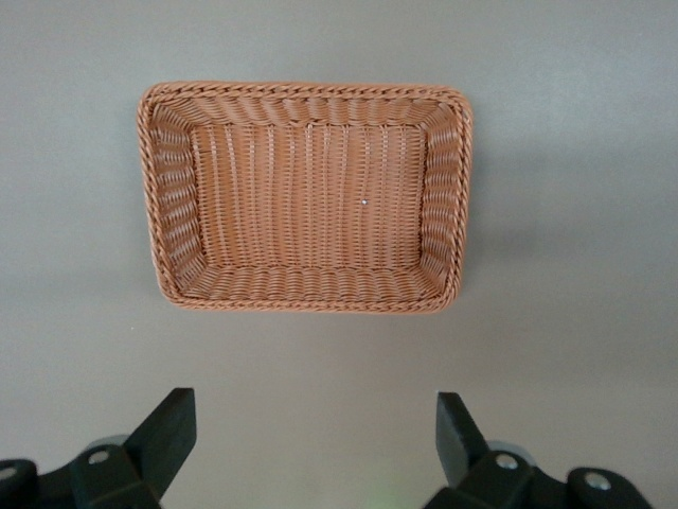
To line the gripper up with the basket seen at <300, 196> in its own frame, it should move 41 millimeters left and 108 millimeters up.
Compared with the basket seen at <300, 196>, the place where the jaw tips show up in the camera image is lower.
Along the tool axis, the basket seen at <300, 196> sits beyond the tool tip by 341 millimeters.
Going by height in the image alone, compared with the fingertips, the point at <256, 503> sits lower.
